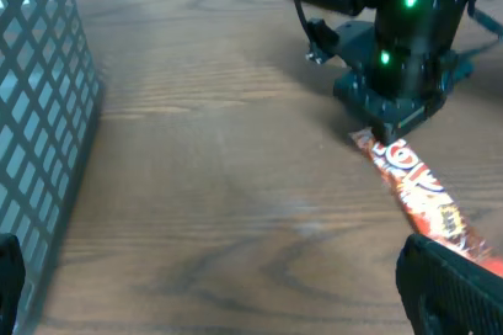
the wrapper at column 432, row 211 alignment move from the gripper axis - Right: 21.0 centimeters and down: 17.3 centimeters.
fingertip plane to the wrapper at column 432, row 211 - 22.2 centimeters.
